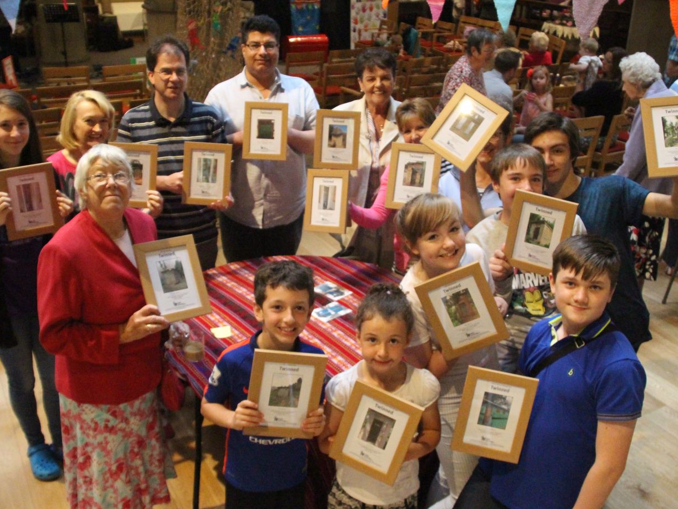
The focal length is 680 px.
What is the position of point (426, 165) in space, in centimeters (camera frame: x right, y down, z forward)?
(38, -39, 303)

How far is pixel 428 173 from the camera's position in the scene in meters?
3.02

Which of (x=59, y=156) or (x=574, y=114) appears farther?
(x=574, y=114)

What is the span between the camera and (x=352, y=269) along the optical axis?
3.29 meters

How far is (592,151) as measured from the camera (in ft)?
20.3

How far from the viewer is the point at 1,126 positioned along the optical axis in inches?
99.2

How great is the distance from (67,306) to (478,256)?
1371mm

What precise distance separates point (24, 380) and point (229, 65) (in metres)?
4.01

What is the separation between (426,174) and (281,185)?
0.87m

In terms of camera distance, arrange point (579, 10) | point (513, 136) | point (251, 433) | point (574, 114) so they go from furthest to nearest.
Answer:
point (574, 114)
point (513, 136)
point (579, 10)
point (251, 433)

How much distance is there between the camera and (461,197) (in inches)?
113

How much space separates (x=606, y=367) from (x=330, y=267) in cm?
166

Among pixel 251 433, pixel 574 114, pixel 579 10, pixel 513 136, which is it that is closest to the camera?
pixel 251 433

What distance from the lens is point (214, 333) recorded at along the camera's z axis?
2.75 meters

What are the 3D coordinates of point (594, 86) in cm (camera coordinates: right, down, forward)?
(240, -157, 655)

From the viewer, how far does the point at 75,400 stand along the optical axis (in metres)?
2.29

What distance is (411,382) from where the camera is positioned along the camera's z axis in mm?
2063

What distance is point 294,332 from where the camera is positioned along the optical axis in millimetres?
2051

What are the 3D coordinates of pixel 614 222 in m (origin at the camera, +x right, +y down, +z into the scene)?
(1.01, -0.12, 2.57)

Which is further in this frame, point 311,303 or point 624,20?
point 624,20

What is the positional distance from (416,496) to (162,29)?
6558mm

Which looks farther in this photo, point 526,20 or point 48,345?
point 526,20

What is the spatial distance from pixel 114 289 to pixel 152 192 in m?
0.71
